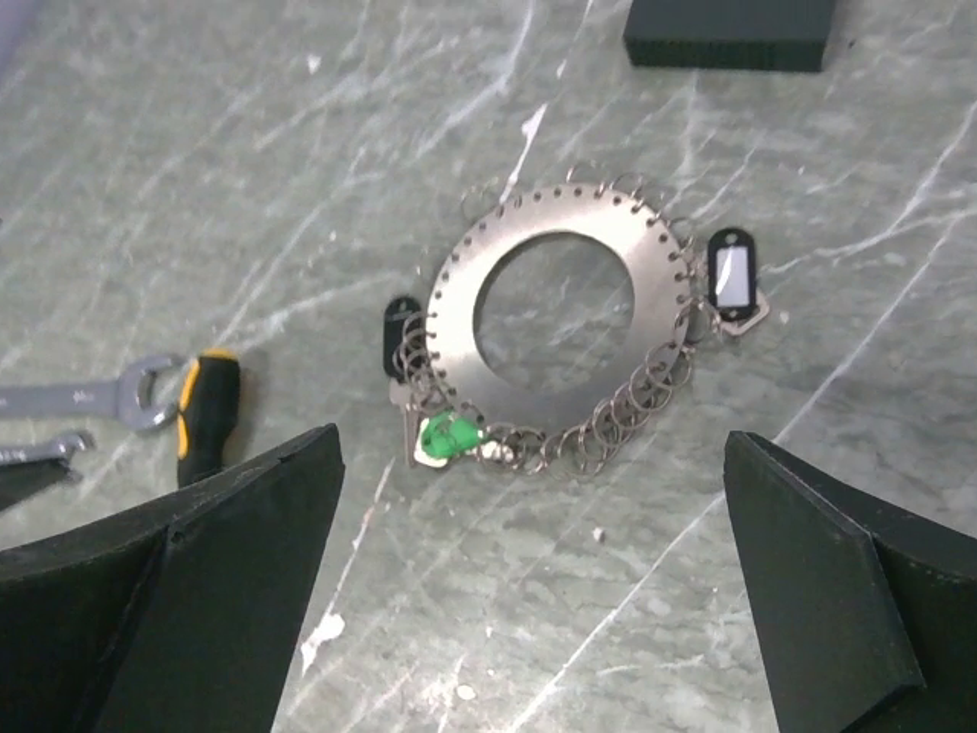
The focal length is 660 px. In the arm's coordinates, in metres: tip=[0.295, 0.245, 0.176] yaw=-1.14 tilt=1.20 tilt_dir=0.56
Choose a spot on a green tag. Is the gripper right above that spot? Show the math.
Green tag: pixel (449, 435)
Spot straight below the gripper: (666, 511)
Gap right in the image ≈ -0.104 m
Gap up in the image ≈ 0.039 m
Image right, in the arm's axes = (cos(yaw), sin(yaw)) = (cos(-1.14), sin(-1.14)) = (0.418, -0.909)
Image up, in the arm's axes = (-sin(yaw), cos(yaw)) = (0.909, 0.418)
Move = gap right · image right + gap up · image up = -0.104 · (0.418, -0.909) + 0.039 · (0.909, 0.418) = (-0.008, 0.111) m
Goal = tip + move = (0.295, 0.245) + (-0.008, 0.111) = (0.287, 0.356) m
Length of the move = √((-0.008)² + 0.111²) = 0.111 m
Lined up (within 0.02 m)? 0.111 ≥ 0.02, so no
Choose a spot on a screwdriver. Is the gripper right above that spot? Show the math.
Screwdriver: pixel (211, 388)
Spot straight below the gripper: (666, 511)
Gap right in the image ≈ -0.242 m
Gap up in the image ≈ 0.070 m
Image right, in the arm's axes = (cos(yaw), sin(yaw)) = (cos(-1.14), sin(-1.14)) = (0.418, -0.909)
Image up, in the arm's axes = (-sin(yaw), cos(yaw)) = (0.909, 0.418)
Move = gap right · image right + gap up · image up = -0.242 · (0.418, -0.909) + 0.070 · (0.909, 0.418) = (-0.038, 0.249) m
Goal = tip + move = (0.295, 0.245) + (-0.038, 0.249) = (0.257, 0.494) m
Length of the move = √((-0.038)² + 0.249²) = 0.252 m
Lined up (within 0.02 m)? 0.252 ≥ 0.02, so no
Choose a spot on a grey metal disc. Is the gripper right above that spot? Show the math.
Grey metal disc: pixel (593, 213)
Spot straight below the gripper: (666, 511)
Gap right in the image ≈ -0.028 m
Gap up in the image ≈ 0.152 m
Image right, in the arm's axes = (cos(yaw), sin(yaw)) = (cos(-1.14), sin(-1.14)) = (0.418, -0.909)
Image up, in the arm's axes = (-sin(yaw), cos(yaw)) = (0.909, 0.418)
Move = gap right · image right + gap up · image up = -0.028 · (0.418, -0.909) + 0.152 · (0.909, 0.418) = (0.126, 0.089) m
Goal = tip + move = (0.295, 0.245) + (0.126, 0.089) = (0.421, 0.334) m
Length of the move = √(0.126² + 0.089²) = 0.154 m
Lined up (within 0.02 m)? 0.154 ≥ 0.02, so no
